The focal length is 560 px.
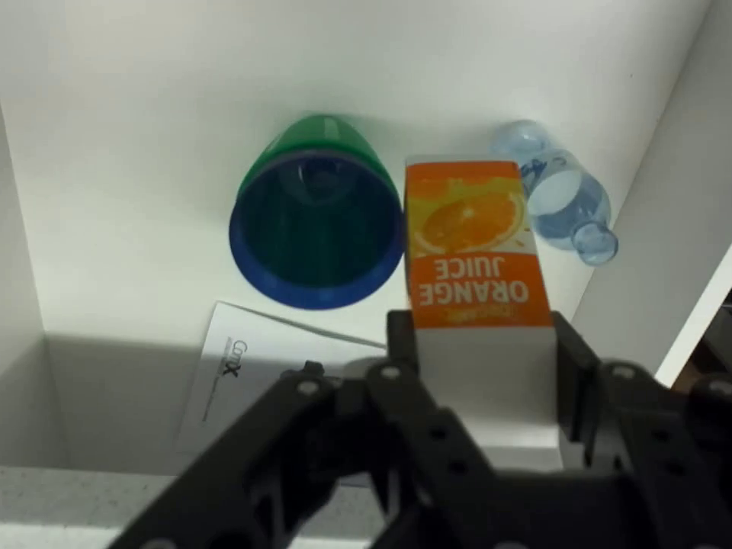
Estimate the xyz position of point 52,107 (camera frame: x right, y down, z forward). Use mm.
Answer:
(-172, -92, 309)

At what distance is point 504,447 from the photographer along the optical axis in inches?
5.93

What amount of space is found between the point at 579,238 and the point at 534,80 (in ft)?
0.371

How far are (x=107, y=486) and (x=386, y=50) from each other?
25.7cm

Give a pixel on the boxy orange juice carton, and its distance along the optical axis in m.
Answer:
(468, 236), 0.173 m

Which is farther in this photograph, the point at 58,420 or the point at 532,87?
the point at 58,420

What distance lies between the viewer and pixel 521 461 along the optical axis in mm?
150

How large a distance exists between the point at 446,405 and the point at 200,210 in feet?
0.787

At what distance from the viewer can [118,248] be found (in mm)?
356

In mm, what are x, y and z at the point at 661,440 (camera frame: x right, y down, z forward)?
(50, 28, 95)

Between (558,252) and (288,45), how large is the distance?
0.207 m

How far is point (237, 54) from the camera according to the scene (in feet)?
0.968

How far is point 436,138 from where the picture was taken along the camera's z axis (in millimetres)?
321

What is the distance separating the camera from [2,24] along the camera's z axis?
11.26 inches

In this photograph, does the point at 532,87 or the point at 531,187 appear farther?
the point at 532,87

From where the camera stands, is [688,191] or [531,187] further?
[688,191]

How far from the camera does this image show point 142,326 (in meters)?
0.390

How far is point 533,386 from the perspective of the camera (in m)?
0.151
